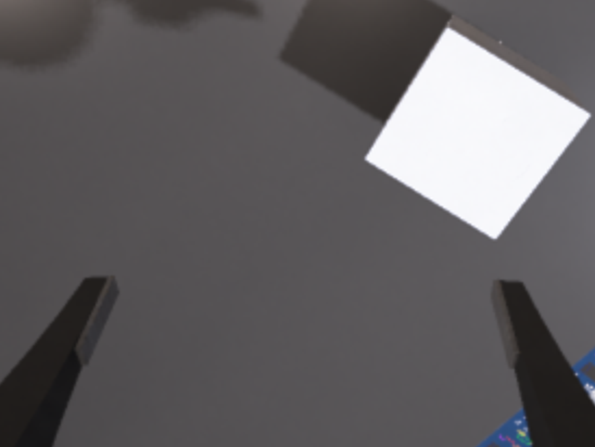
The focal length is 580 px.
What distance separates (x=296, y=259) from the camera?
0.282 metres

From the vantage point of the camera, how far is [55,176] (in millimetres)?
303

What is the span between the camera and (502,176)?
0.184 metres

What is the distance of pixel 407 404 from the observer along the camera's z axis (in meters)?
0.299

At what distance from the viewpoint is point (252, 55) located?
0.806ft
